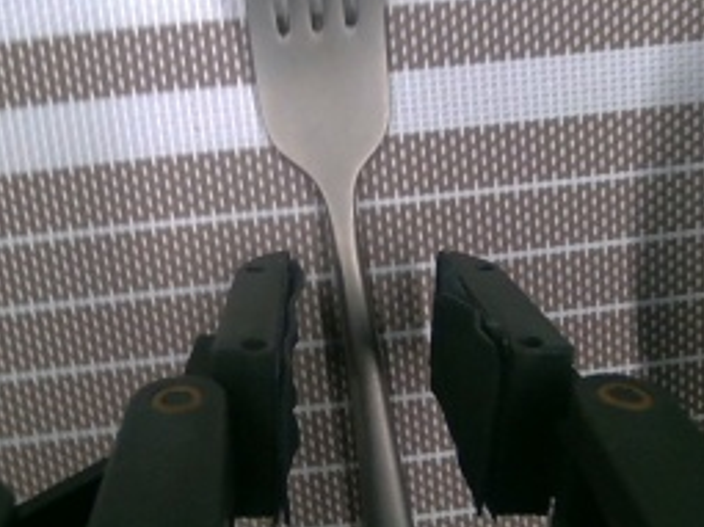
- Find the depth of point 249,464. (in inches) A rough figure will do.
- about 3 in
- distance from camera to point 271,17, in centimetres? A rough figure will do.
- about 10 cm
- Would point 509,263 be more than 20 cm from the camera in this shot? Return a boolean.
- false
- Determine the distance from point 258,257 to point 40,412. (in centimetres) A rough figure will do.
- about 5 cm
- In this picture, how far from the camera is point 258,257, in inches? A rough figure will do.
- about 4 in
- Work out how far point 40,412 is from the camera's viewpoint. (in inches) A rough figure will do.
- about 4 in
